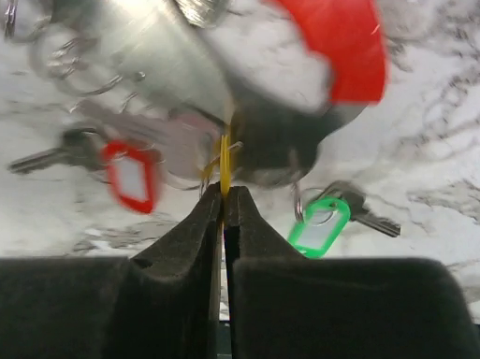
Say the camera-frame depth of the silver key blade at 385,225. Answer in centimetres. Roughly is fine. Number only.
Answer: 19
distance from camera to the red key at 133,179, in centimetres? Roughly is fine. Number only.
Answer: 17
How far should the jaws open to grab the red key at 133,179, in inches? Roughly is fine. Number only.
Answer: 1
